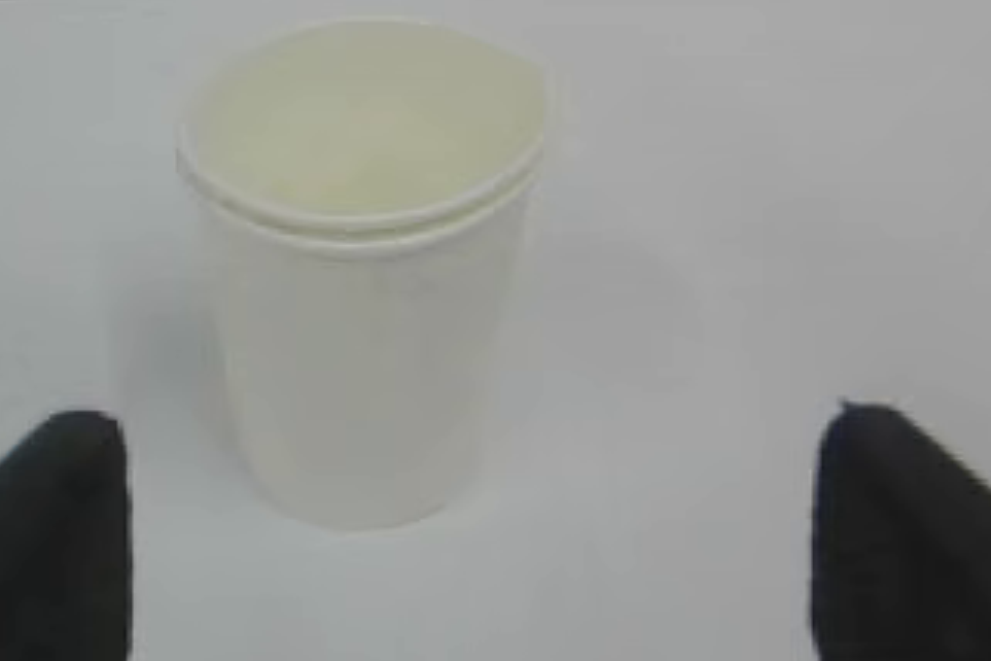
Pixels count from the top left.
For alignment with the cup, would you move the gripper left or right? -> Left
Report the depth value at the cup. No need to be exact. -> 32 cm
